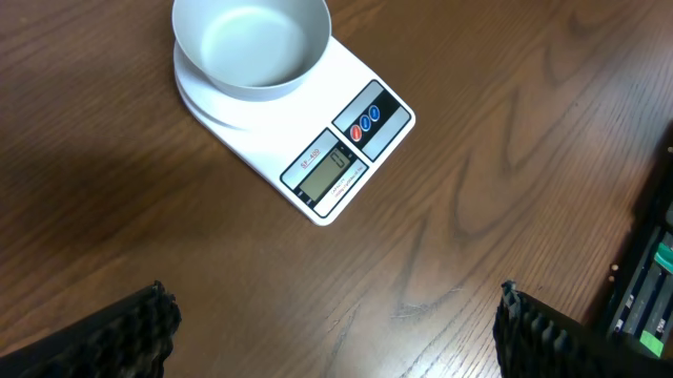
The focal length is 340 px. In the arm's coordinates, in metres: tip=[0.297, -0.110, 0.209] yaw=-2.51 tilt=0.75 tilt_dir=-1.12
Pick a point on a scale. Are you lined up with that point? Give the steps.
Scale: pixel (347, 148)
Going straight down, the gripper lands at: (296, 292)
Error right in the picture ~ 0.041 m
Error up in the picture ~ 0.130 m
Picture right, in the arm's axes = (cos(yaw), sin(yaw)) = (cos(-2.51), sin(-2.51)) = (-0.807, -0.590)
Picture up, in the arm's axes = (-sin(yaw), cos(yaw)) = (0.590, -0.807)
Move = error right * picture right + error up * picture up = 0.041 * (-0.807, -0.590) + 0.130 * (0.590, -0.807) = (0.044, -0.129) m
New position = tip + move = (0.297, -0.110) + (0.044, -0.129) = (0.341, -0.239) m
Distance to move = sqrt(0.044**2 + (-0.129)**2) = 0.136 m
Lined up (within 0.02 m)? 0.136 >= 0.02, so no
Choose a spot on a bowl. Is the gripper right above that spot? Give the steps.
Bowl: pixel (253, 45)
Going straight down, the gripper lands at: (296, 292)
Error right in the picture ~ -0.049 m
Error up in the picture ~ 0.212 m
Picture right, in the arm's axes = (cos(yaw), sin(yaw)) = (cos(-2.51), sin(-2.51)) = (-0.807, -0.590)
Picture up, in the arm's axes = (-sin(yaw), cos(yaw)) = (0.590, -0.807)
Move = error right * picture right + error up * picture up = -0.049 * (-0.807, -0.590) + 0.212 * (0.590, -0.807) = (0.165, -0.142) m
New position = tip + move = (0.297, -0.110) + (0.165, -0.142) = (0.462, -0.252) m
Distance to move = sqrt(0.165**2 + (-0.142)**2) = 0.218 m
Lined up (within 0.02 m)? 0.218 >= 0.02, so no
